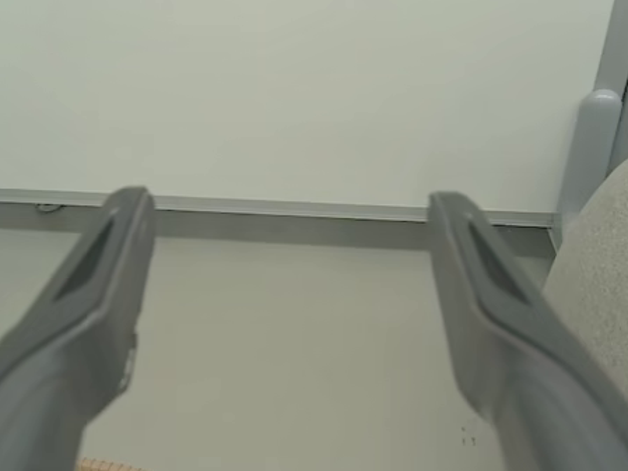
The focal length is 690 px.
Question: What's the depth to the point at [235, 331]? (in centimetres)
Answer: approx. 80 centimeters

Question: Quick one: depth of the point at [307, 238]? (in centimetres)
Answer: approx. 94 centimeters

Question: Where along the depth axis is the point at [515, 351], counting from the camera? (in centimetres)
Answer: approx. 8 centimeters

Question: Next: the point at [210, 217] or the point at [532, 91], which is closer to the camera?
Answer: the point at [532, 91]

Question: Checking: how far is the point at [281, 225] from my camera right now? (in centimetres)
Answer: approx. 95 centimeters

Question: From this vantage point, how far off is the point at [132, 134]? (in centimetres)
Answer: approx. 82 centimeters

